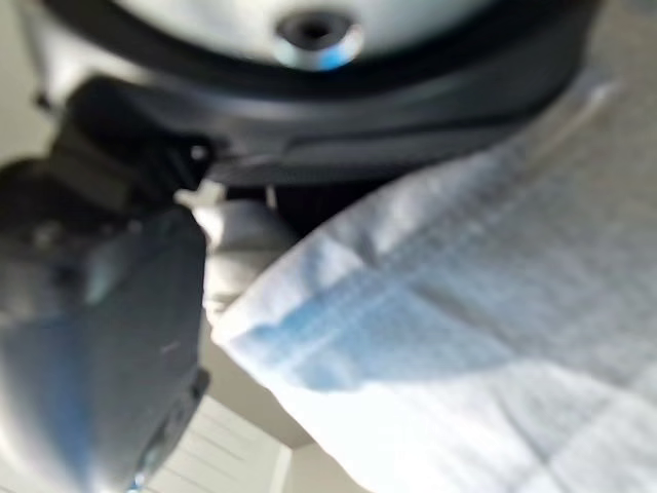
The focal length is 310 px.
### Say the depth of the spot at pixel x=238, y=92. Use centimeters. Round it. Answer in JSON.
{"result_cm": 5}

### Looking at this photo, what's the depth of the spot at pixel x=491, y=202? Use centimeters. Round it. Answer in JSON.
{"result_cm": 7}

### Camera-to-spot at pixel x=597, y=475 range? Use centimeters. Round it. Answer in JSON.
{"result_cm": 6}

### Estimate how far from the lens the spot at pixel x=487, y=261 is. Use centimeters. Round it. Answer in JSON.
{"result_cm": 7}

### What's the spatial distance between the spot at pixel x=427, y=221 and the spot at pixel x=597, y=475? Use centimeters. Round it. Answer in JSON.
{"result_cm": 6}

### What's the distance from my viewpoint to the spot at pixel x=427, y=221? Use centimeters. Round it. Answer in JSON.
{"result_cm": 7}

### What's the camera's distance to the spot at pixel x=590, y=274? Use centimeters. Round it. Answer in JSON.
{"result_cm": 7}

